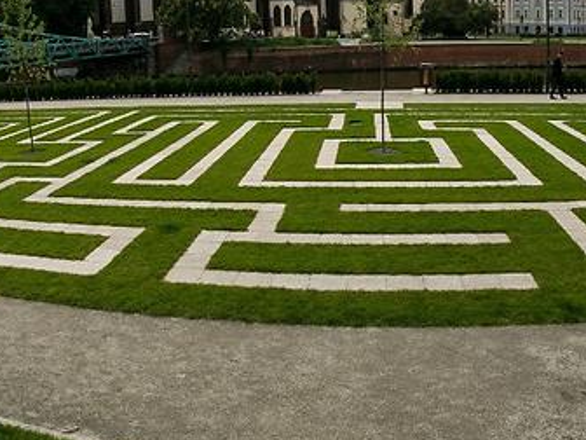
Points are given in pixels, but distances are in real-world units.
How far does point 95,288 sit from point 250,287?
93.3 inches

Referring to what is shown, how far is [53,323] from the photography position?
1098cm

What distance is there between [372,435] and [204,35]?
5310 cm

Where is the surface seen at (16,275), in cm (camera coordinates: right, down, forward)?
(-451, 86, 1304)

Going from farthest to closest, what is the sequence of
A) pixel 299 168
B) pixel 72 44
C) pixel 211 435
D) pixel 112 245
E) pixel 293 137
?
pixel 72 44 → pixel 293 137 → pixel 299 168 → pixel 112 245 → pixel 211 435

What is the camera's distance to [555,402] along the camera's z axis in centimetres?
849

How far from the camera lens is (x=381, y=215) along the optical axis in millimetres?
15864

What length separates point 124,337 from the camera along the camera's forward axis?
1042 centimetres

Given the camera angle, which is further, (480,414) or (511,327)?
(511,327)

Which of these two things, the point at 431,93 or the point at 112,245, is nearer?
the point at 112,245

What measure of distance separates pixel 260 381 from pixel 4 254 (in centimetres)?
714

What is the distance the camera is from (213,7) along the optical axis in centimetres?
5665

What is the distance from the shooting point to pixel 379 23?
24051mm

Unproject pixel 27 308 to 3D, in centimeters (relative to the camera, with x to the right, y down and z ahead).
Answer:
(-386, 124, 1163)

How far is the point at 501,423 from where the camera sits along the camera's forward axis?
26.5 ft

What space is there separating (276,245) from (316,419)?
621 centimetres

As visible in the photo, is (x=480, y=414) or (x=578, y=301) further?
(x=578, y=301)

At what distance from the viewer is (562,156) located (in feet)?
71.7

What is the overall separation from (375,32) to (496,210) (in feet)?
36.3

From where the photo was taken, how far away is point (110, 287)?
12.3 meters

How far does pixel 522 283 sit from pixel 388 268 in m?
2.07

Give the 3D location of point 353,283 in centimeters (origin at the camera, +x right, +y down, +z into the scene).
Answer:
(90, 92, 1214)

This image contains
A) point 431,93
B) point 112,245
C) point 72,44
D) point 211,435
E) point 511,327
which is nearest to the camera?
point 211,435
